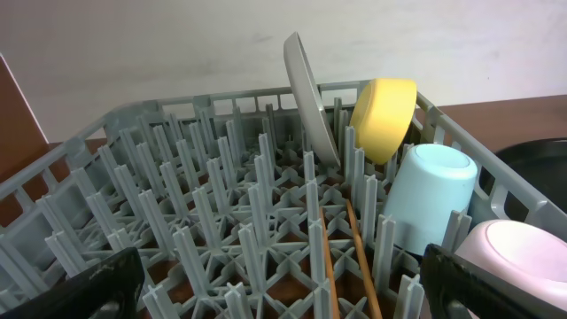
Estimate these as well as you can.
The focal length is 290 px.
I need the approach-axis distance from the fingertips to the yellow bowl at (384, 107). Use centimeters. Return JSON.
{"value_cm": 25.9}
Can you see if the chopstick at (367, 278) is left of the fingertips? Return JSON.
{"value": false}
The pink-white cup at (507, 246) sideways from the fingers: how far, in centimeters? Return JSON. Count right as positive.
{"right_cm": 13.0}
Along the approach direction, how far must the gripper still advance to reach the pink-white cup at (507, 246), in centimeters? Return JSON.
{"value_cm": 5.5}
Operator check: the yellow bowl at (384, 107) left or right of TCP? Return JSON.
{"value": "right"}
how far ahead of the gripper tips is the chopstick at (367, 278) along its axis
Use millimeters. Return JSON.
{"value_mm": 109}
